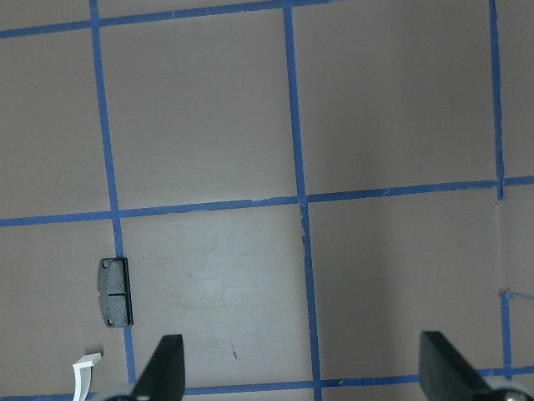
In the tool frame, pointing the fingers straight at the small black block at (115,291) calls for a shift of 21.0cm left and 9.4cm down.
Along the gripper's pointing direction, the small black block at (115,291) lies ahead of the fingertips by 32.2cm.
